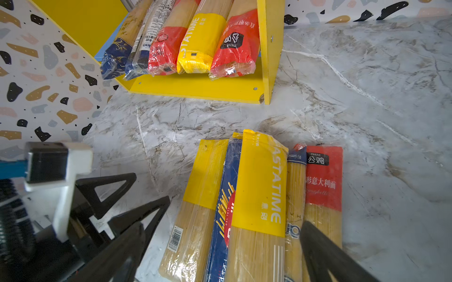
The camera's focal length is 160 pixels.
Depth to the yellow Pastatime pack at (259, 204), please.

23.6 cm.

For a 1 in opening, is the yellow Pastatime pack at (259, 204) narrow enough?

No.

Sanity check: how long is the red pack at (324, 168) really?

9.8 cm.

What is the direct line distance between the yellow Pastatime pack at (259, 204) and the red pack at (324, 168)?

13.2 cm.

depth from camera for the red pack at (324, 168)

27.2 cm.

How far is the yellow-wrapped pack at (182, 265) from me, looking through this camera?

28.2 cm.

